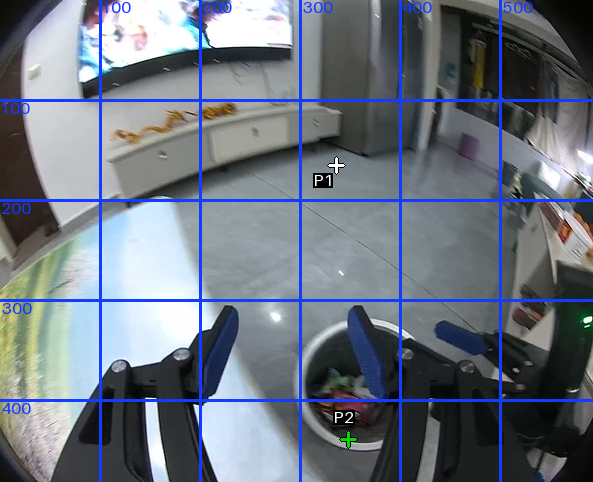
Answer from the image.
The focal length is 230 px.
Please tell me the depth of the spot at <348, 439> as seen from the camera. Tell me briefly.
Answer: The depth is 0.261 meters.
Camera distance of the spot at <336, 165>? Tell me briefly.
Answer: Looks like 1.633 meters.
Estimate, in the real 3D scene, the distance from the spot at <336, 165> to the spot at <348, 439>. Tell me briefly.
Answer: It comes to 1.681 meters.
